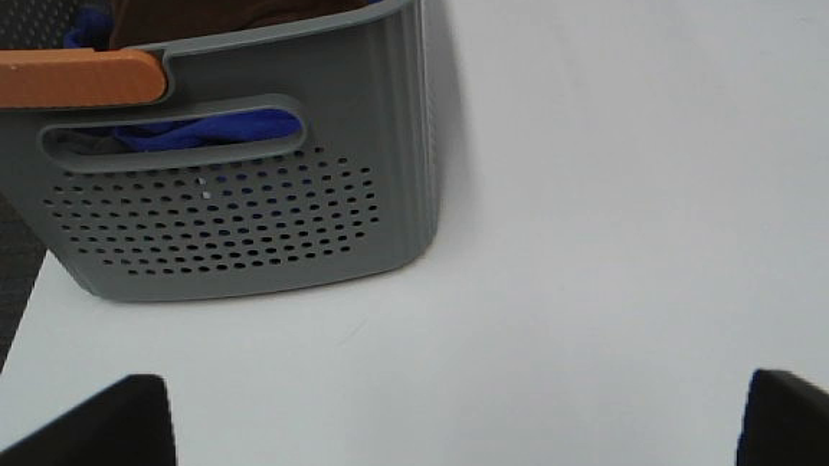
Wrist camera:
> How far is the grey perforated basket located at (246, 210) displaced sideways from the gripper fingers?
110 millimetres to the left
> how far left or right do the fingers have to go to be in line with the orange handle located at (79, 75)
154 millimetres to the left
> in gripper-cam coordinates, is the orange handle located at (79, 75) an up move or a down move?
Up
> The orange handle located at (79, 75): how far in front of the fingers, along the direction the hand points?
203 millimetres
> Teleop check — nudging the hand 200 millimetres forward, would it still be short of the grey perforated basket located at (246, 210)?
Yes
